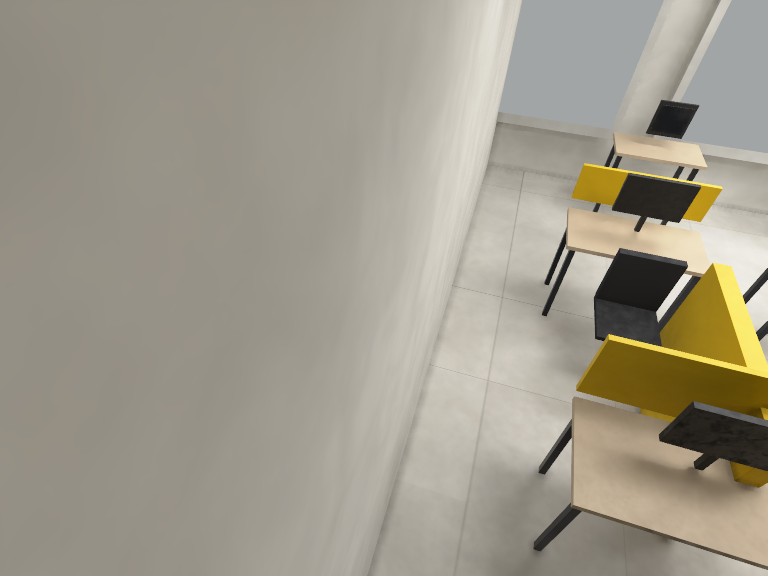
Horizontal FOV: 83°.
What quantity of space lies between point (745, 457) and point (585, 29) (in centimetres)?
344.8

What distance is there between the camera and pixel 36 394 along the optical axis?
0.592ft

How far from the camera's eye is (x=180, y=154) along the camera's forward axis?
22.8 centimetres

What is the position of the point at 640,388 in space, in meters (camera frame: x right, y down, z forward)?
(1.089, 0.426, 1.857)

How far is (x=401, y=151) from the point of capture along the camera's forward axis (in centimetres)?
70.9

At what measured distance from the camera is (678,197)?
103.73 inches

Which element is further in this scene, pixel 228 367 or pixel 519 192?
pixel 519 192

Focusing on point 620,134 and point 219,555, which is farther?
point 620,134

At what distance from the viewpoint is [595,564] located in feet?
7.08

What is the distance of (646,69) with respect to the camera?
381.3 centimetres

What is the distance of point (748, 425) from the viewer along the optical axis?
4.959 feet

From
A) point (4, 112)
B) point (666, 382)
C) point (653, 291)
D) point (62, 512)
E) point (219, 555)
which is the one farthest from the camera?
point (653, 291)

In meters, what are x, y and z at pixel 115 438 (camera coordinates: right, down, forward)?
(-0.142, 0.079, 0.231)

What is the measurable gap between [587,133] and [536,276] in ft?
5.43

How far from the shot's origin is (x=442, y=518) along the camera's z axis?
228.8 centimetres

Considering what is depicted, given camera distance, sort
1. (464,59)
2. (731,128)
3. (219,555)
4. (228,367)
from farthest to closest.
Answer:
1. (731,128)
2. (464,59)
3. (219,555)
4. (228,367)

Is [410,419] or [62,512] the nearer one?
[62,512]

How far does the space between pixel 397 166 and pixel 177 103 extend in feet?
1.69

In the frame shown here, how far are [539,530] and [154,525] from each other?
2.45 m

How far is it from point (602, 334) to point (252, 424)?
2591mm

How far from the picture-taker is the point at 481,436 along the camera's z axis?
8.572ft

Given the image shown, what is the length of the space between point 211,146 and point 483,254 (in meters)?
3.67

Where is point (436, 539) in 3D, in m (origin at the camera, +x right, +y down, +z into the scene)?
(0.266, 1.275, 2.218)
